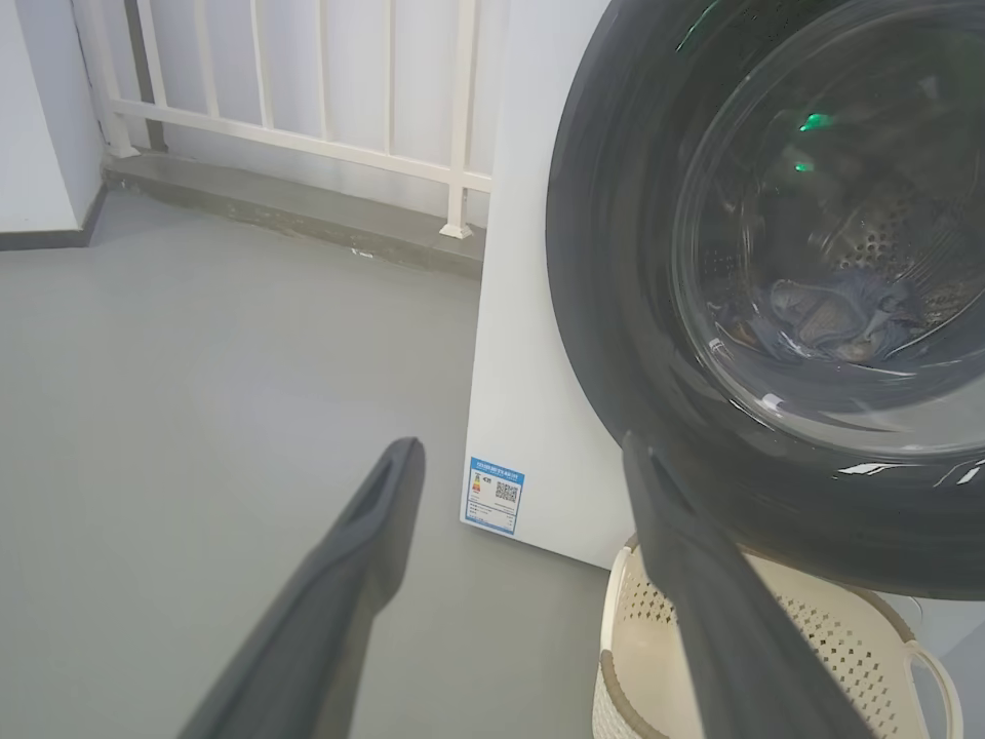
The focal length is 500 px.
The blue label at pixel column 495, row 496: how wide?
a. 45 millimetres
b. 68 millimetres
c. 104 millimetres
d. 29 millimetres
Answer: b. 68 millimetres
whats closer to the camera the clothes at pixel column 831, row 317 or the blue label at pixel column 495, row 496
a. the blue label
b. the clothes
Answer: b. the clothes
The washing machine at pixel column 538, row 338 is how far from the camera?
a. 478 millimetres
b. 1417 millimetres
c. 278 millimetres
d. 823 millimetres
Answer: a. 478 millimetres
